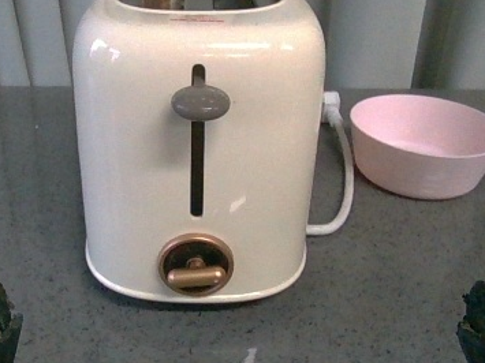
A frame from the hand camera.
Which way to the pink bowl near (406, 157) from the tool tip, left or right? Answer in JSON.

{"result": "right"}

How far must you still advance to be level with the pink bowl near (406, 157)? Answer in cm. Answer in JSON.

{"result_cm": 27.0}

